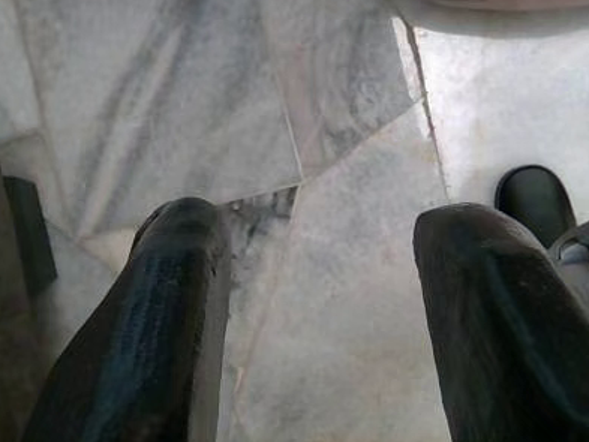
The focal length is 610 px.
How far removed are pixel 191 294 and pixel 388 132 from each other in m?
0.562

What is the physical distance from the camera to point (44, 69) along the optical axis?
2.224 ft

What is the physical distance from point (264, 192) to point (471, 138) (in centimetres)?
21.7

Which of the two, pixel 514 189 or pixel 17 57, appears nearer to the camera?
pixel 514 189

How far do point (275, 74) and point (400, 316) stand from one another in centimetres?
28.3

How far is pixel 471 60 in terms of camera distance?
59.0 cm

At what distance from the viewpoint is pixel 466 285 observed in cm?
7.6

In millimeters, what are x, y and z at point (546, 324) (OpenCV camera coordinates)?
(26, 11, 64)

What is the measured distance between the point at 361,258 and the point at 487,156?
16.1cm

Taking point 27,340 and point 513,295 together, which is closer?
point 513,295

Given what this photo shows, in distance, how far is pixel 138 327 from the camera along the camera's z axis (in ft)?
0.208

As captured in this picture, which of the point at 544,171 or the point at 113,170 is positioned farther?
the point at 113,170

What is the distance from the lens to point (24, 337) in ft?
1.970

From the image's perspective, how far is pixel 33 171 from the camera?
691 mm

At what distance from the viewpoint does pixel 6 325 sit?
579 millimetres

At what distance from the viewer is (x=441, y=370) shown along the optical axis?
9.5 cm

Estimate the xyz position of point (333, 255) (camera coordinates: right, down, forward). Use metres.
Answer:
(0.040, 0.035, 0.631)

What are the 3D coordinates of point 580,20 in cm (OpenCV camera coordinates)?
(27.2, -19.1, 56.6)

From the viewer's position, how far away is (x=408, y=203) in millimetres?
613

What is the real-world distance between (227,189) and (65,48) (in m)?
0.250

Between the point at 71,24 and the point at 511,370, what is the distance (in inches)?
27.71

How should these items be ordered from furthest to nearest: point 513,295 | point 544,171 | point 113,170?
point 113,170, point 544,171, point 513,295

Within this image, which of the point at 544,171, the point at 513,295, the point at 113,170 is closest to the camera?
the point at 513,295
